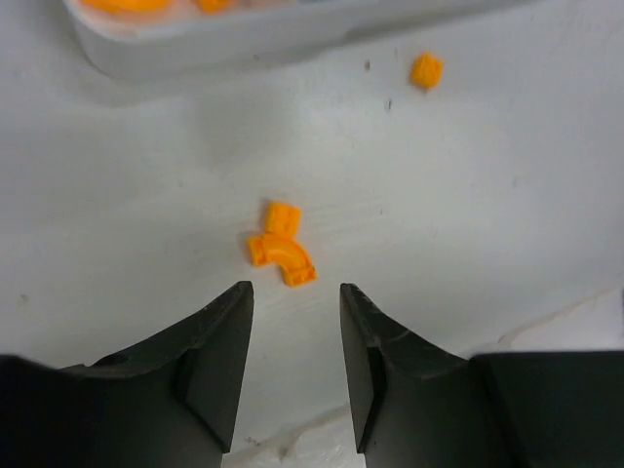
Which edge of the image, right or left, should be trimmed inward to remove the tiny orange brick @ (427, 68) while keeping the orange curved lego @ (269, 248)? right
Suppose someone mistakenly exchanged the positions of the tiny orange brick @ (427, 68) and the orange curved lego @ (269, 248). Would the tiny orange brick @ (427, 68) end up on the right or left of the orange curved lego @ (269, 248) from this camera's view? left
